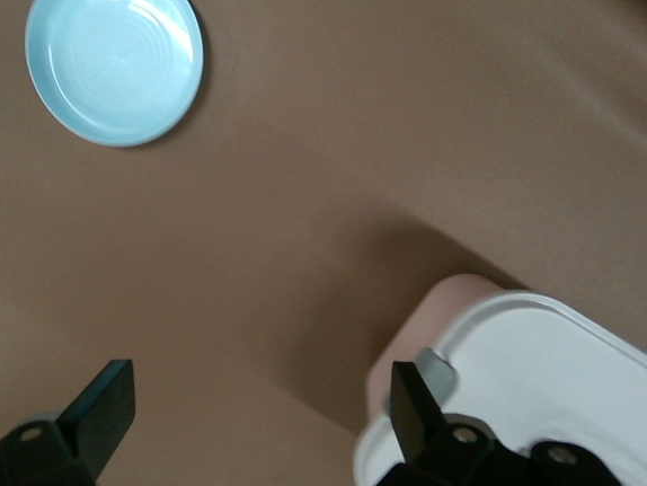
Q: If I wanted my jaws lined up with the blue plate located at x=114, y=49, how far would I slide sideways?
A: 17.4 centimeters to the left
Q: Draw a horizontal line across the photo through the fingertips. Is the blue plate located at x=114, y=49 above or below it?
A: above
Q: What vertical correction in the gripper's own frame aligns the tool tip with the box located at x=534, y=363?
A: 6.3 centimeters down
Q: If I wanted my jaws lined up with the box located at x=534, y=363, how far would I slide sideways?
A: 19.9 centimeters to the right
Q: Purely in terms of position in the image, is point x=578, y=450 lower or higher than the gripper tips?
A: lower
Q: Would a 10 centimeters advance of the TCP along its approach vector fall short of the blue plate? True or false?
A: true
